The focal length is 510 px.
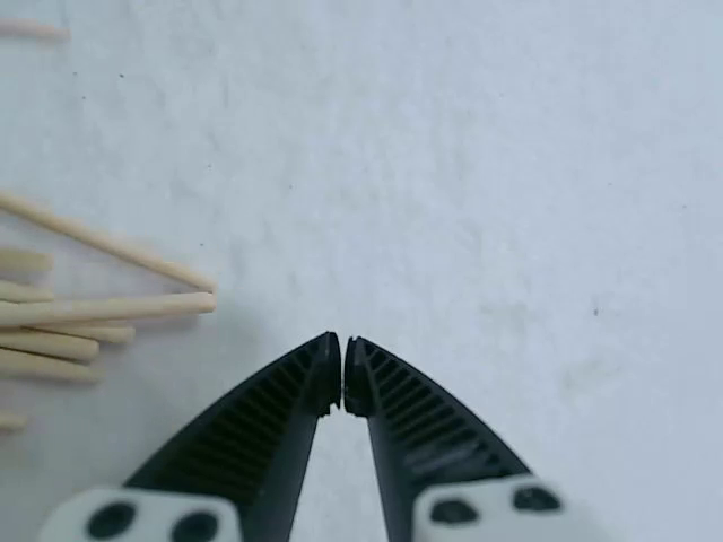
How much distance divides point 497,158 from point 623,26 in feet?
0.38

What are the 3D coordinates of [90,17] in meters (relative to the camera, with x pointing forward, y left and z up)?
(0.160, 0.089, 0.080)

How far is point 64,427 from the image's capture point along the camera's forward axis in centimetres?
13.9

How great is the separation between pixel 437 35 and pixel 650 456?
20.5 cm

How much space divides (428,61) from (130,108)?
117mm

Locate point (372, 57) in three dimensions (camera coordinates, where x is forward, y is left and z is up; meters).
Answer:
(0.200, 0.001, 0.084)

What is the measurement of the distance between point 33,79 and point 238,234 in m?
0.07

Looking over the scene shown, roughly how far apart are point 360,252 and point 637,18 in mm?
205

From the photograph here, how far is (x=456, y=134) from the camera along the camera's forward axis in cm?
21.0

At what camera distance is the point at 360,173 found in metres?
0.19

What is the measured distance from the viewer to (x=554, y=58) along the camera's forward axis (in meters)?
0.24

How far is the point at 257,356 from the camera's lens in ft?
0.53

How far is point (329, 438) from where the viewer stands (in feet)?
0.56

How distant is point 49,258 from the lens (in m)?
0.14

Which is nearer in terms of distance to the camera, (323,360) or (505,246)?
(323,360)

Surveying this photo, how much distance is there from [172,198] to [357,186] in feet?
0.21

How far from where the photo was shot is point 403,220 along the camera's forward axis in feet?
0.63

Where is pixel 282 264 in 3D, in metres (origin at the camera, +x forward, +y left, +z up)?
(0.168, 0.030, 0.002)

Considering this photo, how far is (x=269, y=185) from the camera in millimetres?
171

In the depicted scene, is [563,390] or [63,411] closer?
[63,411]
